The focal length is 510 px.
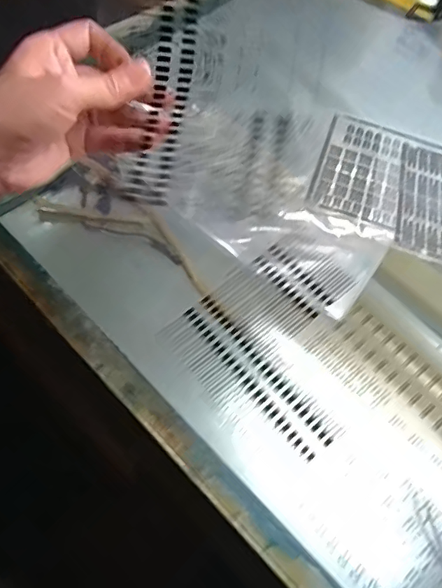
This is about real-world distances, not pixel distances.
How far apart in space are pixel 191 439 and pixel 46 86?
9.46 inches

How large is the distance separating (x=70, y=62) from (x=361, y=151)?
29.7cm

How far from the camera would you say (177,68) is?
12.37 inches

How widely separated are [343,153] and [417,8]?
1.133 feet

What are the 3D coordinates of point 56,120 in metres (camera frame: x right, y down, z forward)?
(-0.094, -0.099, 0.290)

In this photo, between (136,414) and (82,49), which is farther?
(136,414)

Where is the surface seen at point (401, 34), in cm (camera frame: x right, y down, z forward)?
(25.6, -36.8, 69.9)

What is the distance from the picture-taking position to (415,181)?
0.482m

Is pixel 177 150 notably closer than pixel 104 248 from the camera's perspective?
Yes

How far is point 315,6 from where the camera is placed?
0.708m

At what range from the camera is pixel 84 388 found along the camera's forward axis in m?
0.606

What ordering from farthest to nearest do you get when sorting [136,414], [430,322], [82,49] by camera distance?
[430,322] > [136,414] > [82,49]

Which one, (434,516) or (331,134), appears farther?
(331,134)

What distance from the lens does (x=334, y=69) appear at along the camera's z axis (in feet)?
2.473

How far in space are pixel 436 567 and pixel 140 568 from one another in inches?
13.59

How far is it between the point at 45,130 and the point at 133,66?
0.070 meters

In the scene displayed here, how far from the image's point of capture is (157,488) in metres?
0.621

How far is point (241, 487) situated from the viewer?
34.0 cm

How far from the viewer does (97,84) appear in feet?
0.986

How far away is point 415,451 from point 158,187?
28.8 centimetres

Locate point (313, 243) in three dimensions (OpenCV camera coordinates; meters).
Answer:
(0.079, -0.043, 0.430)

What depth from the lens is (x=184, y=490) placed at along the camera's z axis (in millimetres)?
625

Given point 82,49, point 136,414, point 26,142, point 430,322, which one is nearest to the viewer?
point 26,142
